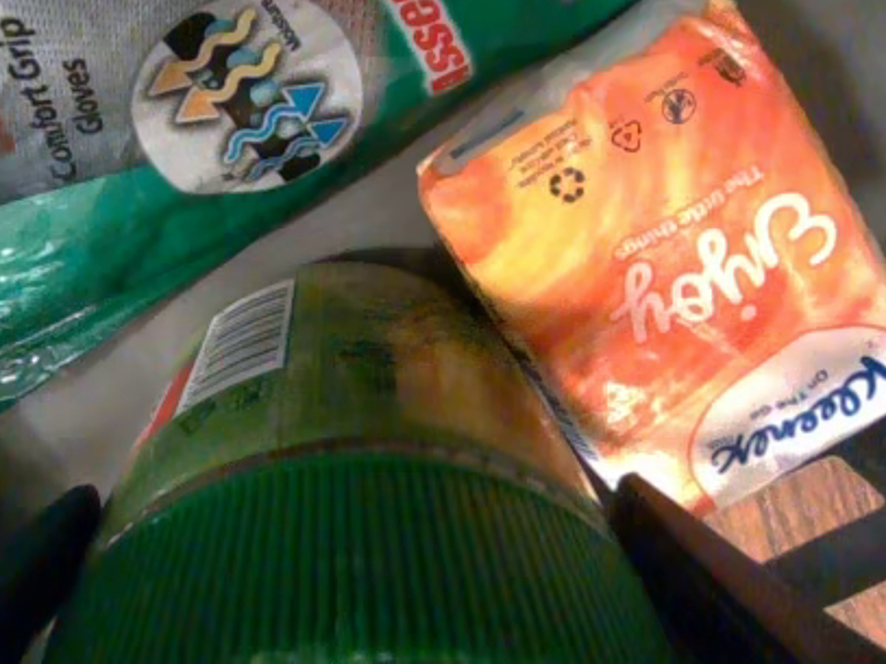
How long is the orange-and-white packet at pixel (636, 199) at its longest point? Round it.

Probably 7 cm.

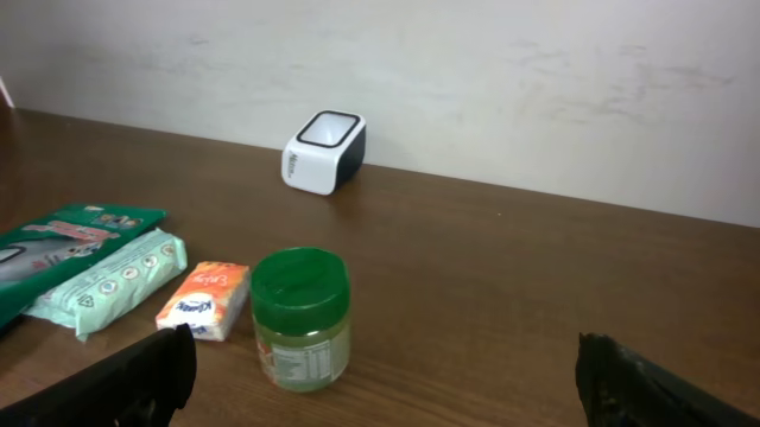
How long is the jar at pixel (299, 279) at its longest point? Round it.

Probably 10 cm.

